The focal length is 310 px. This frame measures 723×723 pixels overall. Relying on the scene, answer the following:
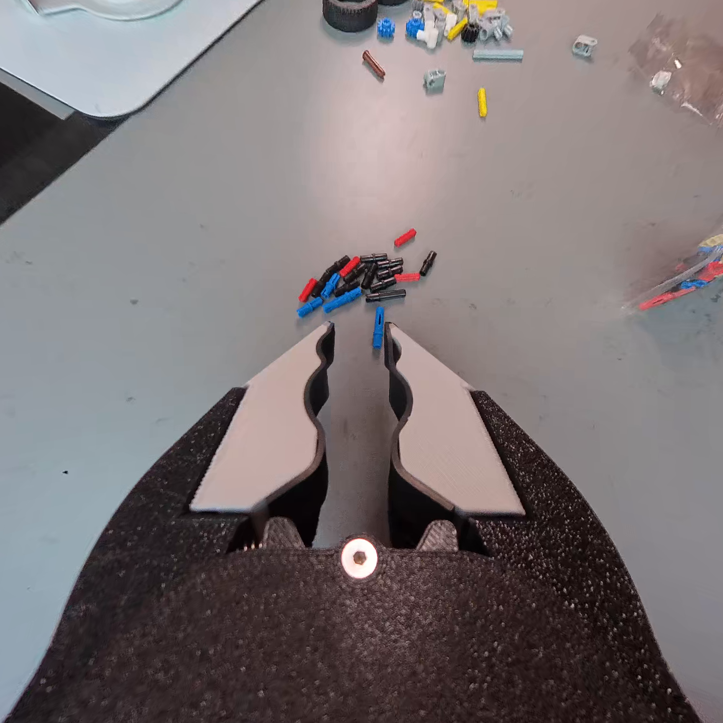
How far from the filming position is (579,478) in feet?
0.527

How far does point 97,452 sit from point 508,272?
0.246 metres

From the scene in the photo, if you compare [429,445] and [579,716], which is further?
[429,445]

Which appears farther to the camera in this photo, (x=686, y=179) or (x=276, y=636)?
(x=686, y=179)

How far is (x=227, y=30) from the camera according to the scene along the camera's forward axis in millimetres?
234

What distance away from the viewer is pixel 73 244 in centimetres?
18.2

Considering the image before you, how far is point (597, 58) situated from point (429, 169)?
0.597 ft

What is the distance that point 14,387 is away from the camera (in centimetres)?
16.0

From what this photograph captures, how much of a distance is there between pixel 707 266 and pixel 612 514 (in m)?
0.137

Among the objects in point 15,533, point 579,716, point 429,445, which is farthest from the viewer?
point 15,533

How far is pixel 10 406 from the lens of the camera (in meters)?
0.157

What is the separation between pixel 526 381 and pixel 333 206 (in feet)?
0.519

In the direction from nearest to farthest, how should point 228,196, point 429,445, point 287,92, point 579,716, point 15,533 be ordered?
point 579,716
point 429,445
point 15,533
point 228,196
point 287,92

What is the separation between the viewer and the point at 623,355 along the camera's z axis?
7.06 inches

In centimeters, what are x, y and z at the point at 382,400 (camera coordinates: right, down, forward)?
(1.2, 2.1, 16.7)

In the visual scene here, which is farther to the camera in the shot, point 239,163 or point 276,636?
point 239,163

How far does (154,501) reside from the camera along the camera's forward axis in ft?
0.211

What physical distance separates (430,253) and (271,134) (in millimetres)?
138

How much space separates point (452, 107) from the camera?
22.4 cm

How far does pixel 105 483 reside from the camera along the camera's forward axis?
5.90 inches

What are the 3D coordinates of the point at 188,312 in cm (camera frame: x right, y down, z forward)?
(-9.8, -2.8, 17.5)

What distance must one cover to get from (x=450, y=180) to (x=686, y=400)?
0.193m

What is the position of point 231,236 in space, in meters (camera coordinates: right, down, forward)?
(-0.079, -0.077, 0.189)
